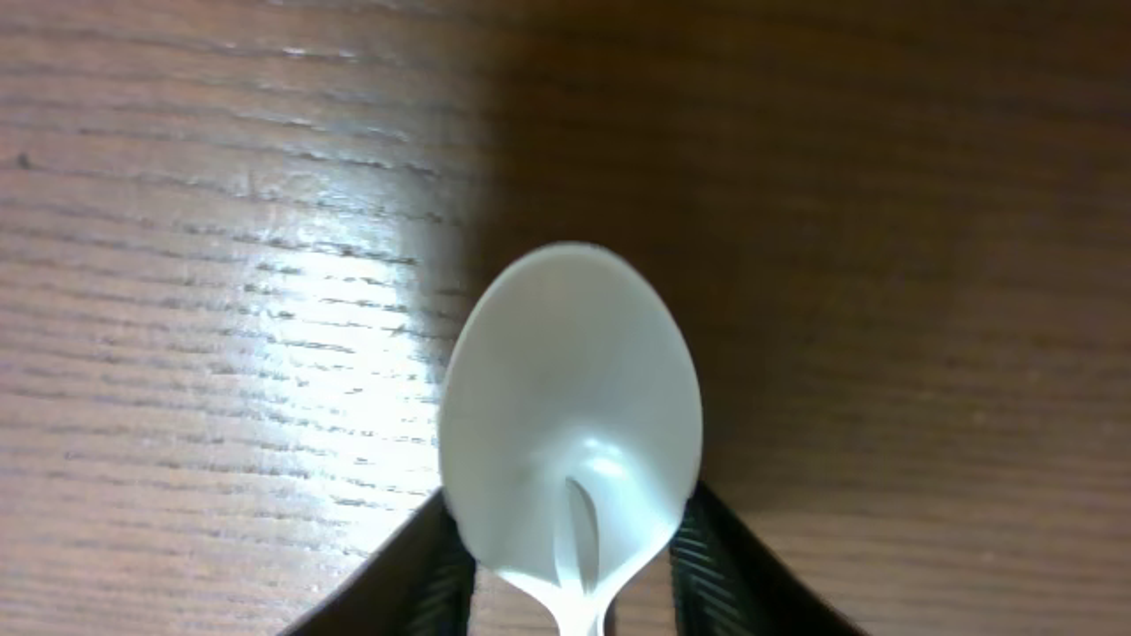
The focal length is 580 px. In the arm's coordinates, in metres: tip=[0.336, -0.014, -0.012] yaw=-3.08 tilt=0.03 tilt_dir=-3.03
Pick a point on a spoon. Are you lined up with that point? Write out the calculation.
Spoon: pixel (569, 416)
Spot straight below the gripper: (559, 525)
Offset right in the picture: about 0.002 m
Offset up in the picture: about 0.027 m
Picture right, in the arm's axes = (cos(yaw), sin(yaw)) = (cos(-3.08), sin(-3.08)) = (-0.998, -0.062)
Picture up, in the arm's axes = (-sin(yaw), cos(yaw)) = (0.062, -0.998)
Move = offset right * picture right + offset up * picture up = 0.002 * (-0.998, -0.062) + 0.027 * (0.062, -0.998) = (0.000, -0.027) m
New position = tip + move = (0.336, -0.014) + (0.000, -0.027) = (0.336, -0.041) m
Length of the move = sqrt(0.000^2 + (-0.027)^2) = 0.027 m
Lined up (within 0.02 m)? 0.027 >= 0.02, so no
